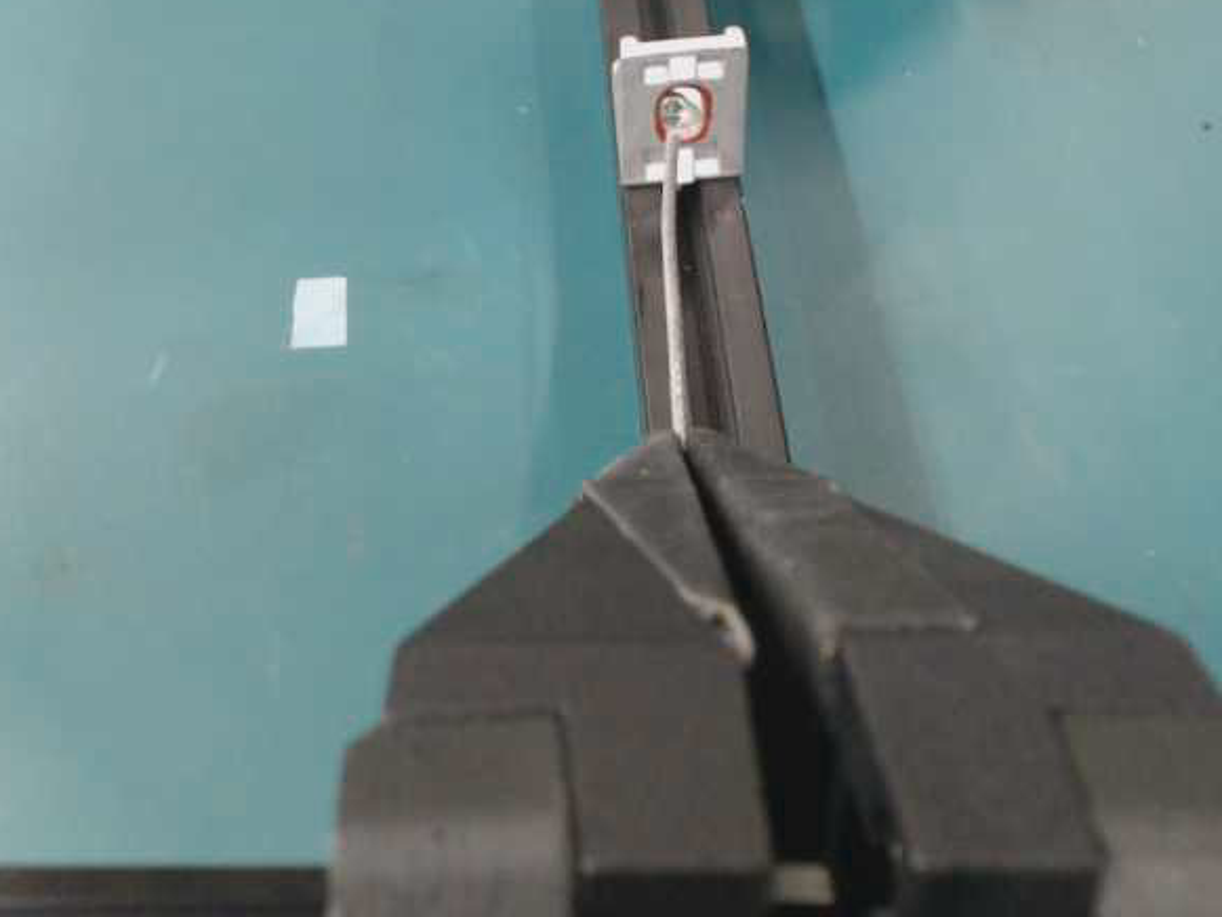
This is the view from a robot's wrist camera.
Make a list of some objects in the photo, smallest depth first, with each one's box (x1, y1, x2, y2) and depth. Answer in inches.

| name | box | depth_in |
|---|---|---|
| white plastic bracket | [612, 27, 749, 185] | 8.2 |
| white tape piece | [290, 278, 347, 349] | 10.6 |

